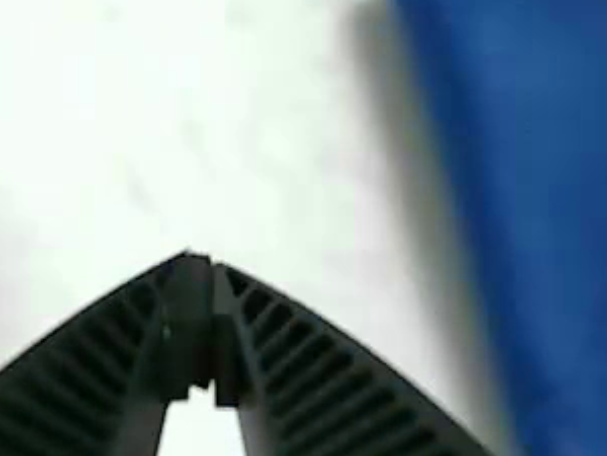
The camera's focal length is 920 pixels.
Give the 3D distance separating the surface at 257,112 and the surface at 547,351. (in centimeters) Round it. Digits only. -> 8
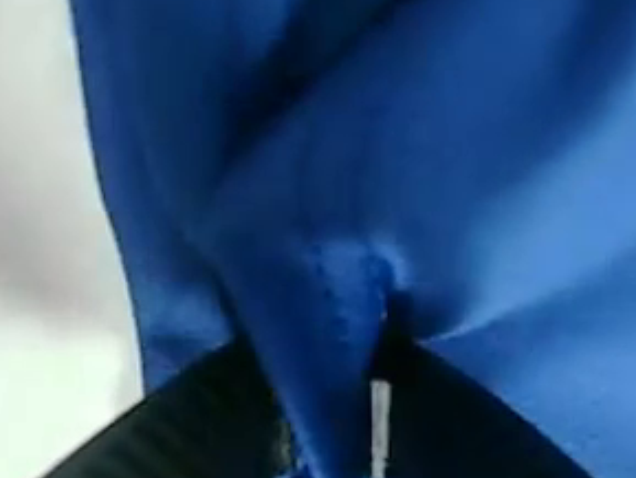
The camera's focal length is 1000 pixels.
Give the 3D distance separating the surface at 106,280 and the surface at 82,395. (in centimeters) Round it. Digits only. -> 2
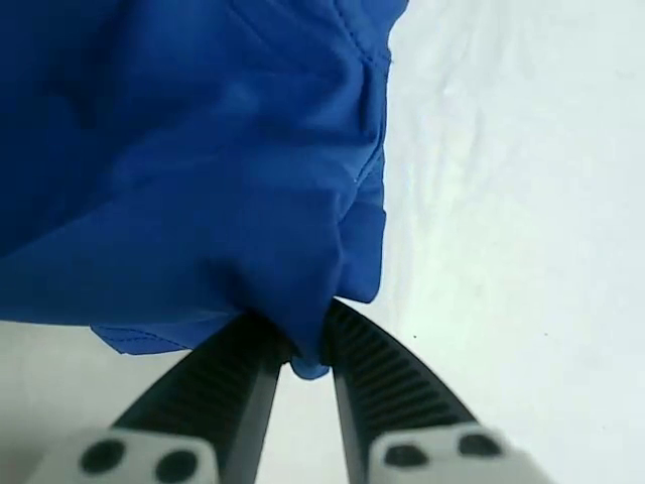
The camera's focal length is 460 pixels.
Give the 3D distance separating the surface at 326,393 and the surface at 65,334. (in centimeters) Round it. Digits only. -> 11
